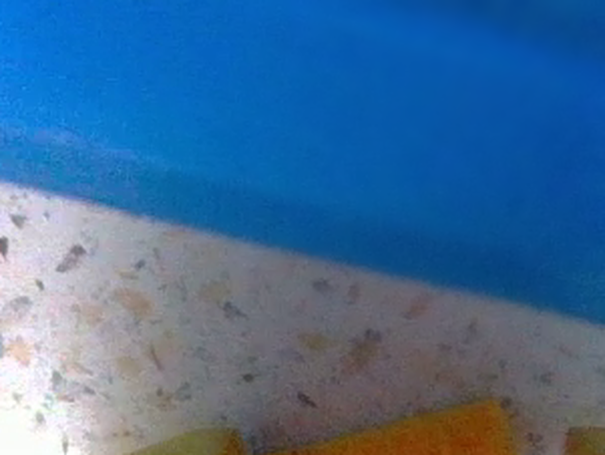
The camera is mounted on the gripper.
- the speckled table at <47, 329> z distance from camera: 10cm
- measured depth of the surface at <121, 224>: 9cm
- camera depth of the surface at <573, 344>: 9cm
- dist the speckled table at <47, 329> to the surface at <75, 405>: 1cm
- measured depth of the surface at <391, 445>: 9cm
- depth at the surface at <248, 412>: 10cm
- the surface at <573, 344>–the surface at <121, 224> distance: 6cm
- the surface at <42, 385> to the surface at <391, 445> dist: 4cm
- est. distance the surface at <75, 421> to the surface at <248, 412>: 2cm
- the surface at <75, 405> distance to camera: 10cm
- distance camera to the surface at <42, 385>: 10cm
